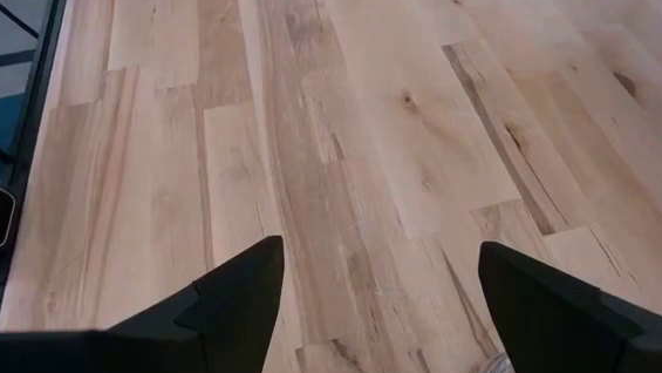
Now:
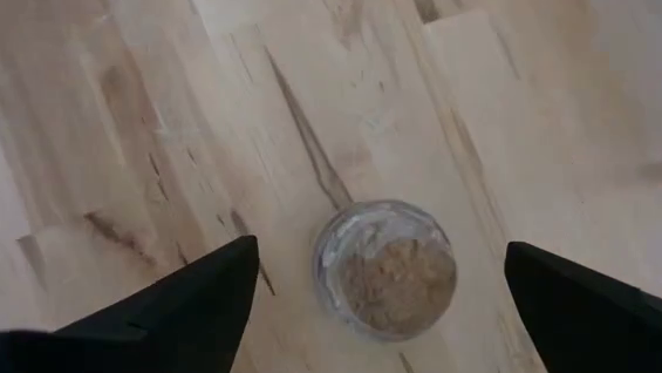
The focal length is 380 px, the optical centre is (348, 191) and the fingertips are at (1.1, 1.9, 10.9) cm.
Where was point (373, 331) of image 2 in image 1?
out of view
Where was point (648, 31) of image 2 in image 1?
out of view
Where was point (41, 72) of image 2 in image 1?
[318, 253]
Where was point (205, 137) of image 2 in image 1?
[403, 299]
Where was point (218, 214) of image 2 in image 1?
[409, 350]
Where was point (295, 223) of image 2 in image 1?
[458, 362]
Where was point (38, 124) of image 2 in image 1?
[314, 282]
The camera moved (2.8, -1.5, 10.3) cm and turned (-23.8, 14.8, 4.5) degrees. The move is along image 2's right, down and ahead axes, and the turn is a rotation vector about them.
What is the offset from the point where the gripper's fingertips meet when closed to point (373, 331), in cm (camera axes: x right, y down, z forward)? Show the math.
Same point in image 1: out of view, so can't triangulate
Depth by eye ≈ 9.7 cm
Right of the camera = (x − centre x) × depth ÷ focal length = (373 − 348) × 9.7 ÷ 380 = 0.6 cm
Down from the camera = (y − centre y) × depth ÷ focal length = (331 − 191) × 9.7 ÷ 380 = 3.6 cm
Offset = (right, down, depth) − fingertips = (0.6, 3.6, 9.7) − (1.1, 1.9, 10.9) = (-0.5, 1.7, -1.2) cm
Is that point where the fingertips would close? maybe
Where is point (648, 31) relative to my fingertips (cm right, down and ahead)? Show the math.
Same point in image 1: out of view, so can't triangulate
Depth by eye ≈ 19.3 cm
Right of the camera ≈ 15.4 cm
Down from the camera ≈ -8.3 cm
Offset = (right, down, depth) − fingertips = (15.4, -8.3, 19.3) − (1.1, 1.9, 10.9) = (14.3, -10.2, 8.4) cm
Is that point where the fingertips would close? no
